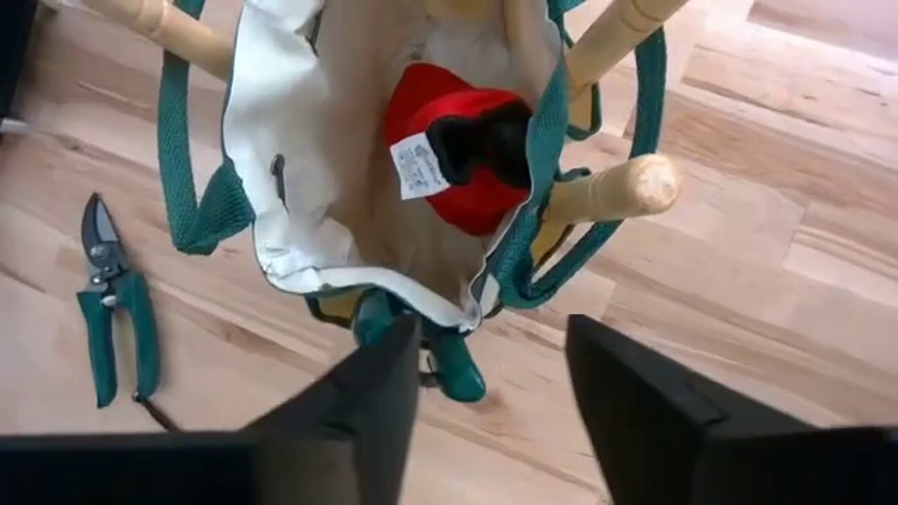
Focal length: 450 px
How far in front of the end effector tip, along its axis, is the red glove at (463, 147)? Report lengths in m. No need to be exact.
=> approximately 0.08 metres
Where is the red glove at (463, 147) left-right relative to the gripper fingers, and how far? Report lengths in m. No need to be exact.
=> left: 0.01 metres
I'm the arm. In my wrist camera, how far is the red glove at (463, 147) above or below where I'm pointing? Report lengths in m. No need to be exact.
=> up: 0.03 metres
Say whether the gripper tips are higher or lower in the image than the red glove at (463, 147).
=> lower
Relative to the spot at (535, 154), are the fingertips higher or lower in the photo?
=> lower
